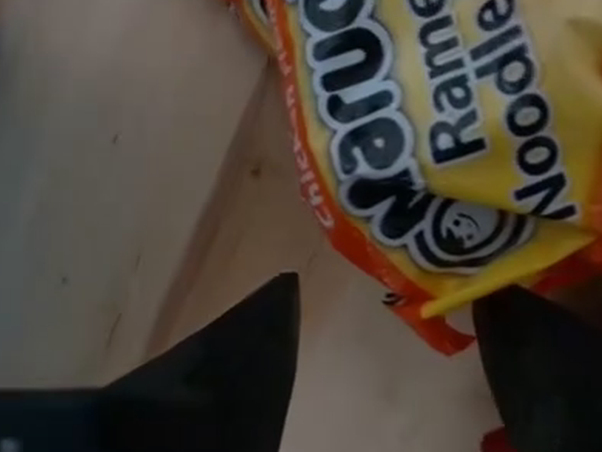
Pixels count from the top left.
> What's the fingertip-to-target distance if the target is the red-and-yellow noodle packet near [576, 77]?
The gap between the jaw tips and the red-and-yellow noodle packet near [576, 77] is about 6.1 centimetres.
